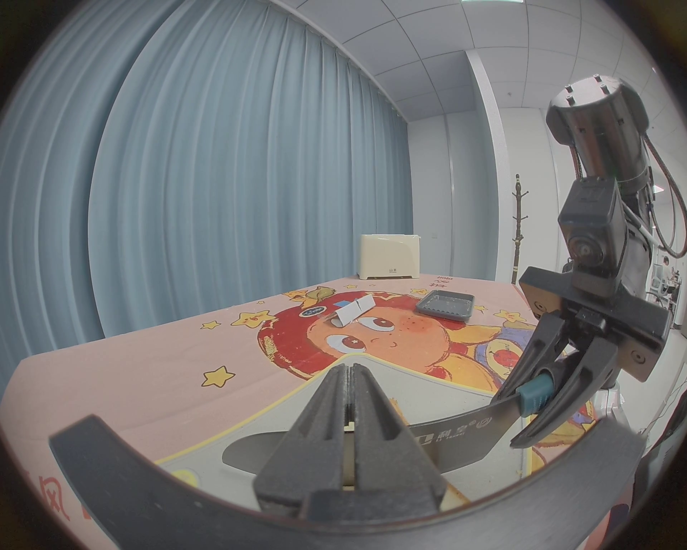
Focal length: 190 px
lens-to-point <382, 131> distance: 6ft
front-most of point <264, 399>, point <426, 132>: point <264, 399>
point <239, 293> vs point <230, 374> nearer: point <230, 374>
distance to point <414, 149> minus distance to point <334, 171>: 5ft
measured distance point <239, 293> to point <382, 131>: 7ft
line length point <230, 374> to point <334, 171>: 4ft
